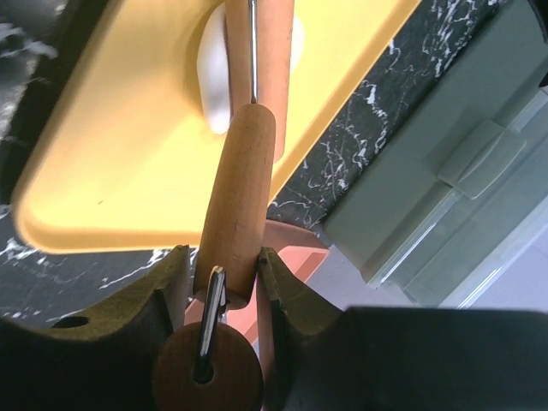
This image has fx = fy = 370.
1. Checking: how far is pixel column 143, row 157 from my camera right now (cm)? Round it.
20 cm
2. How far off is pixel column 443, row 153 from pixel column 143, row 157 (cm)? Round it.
42 cm
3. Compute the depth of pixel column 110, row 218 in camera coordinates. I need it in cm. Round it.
21 cm
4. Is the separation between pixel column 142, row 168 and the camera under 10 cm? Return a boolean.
false
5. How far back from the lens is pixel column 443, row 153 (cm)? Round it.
50 cm
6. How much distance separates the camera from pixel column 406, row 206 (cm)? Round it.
51 cm
